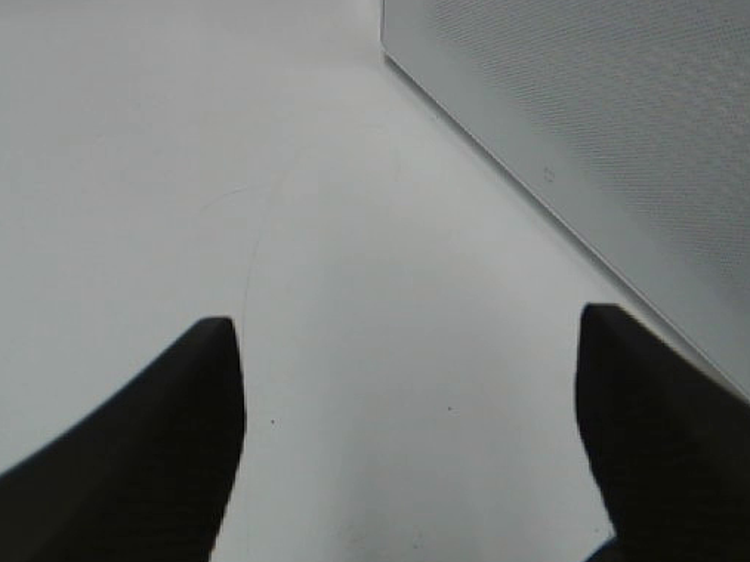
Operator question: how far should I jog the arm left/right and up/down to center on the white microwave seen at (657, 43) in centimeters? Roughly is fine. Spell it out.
right ten centimetres, up two centimetres
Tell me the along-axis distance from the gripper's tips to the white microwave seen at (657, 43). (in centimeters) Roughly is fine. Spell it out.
twenty centimetres
